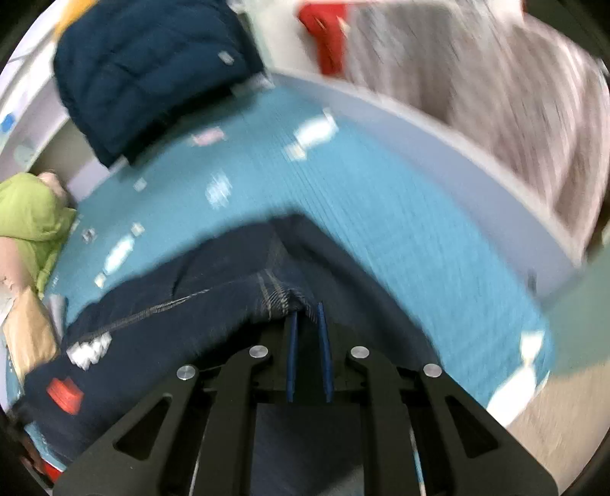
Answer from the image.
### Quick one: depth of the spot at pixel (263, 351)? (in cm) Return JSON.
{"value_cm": 8}

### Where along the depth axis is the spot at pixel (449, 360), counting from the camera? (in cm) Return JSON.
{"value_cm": 17}

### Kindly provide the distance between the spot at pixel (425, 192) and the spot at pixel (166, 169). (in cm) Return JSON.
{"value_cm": 72}

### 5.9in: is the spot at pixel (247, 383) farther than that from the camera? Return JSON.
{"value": false}

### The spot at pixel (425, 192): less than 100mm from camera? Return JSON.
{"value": false}

